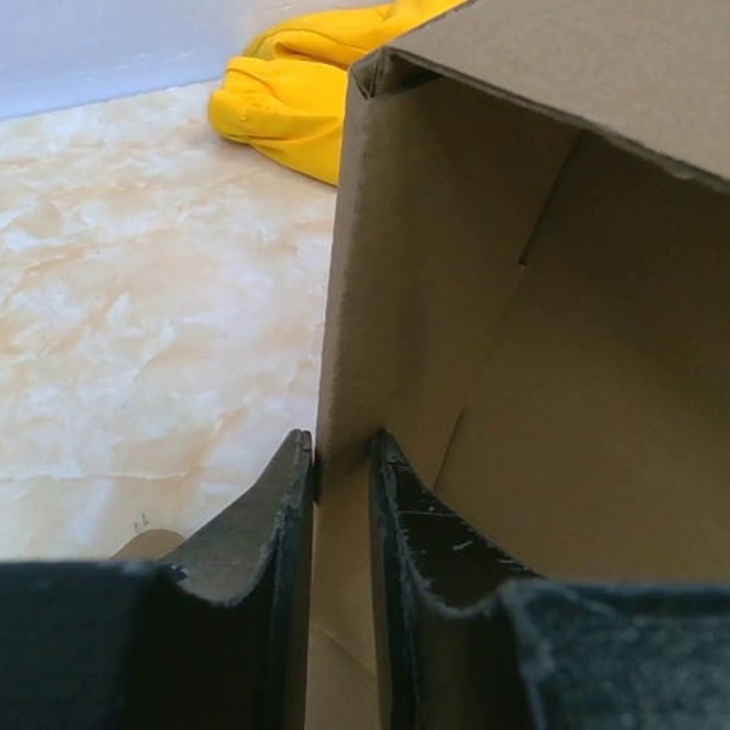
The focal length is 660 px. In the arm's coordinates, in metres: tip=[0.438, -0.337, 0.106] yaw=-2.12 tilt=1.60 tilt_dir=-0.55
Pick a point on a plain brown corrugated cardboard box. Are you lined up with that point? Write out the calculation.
Plain brown corrugated cardboard box: at (651, 311)
Where the gripper would land if lowered vertically: (342, 450)
Gap right in the image ≈ 0.072 m
Gap up in the image ≈ 0.029 m
Image right, in the arm's axes = (cos(yaw), sin(yaw)) = (cos(-2.12), sin(-2.12)) = (-0.522, -0.853)
Image up, in the arm's axes = (-sin(yaw), cos(yaw)) = (0.853, -0.522)
Move = gap right * image right + gap up * image up = 0.072 * (-0.522, -0.853) + 0.029 * (0.853, -0.522) = (-0.013, -0.077) m
Goal = tip + move = (0.438, -0.337) + (-0.013, -0.077) = (0.425, -0.414) m
Distance to move = sqrt((-0.013)^2 + (-0.077)^2) = 0.078 m
Lined up (within 0.02 m)? 0.078 >= 0.02, so no
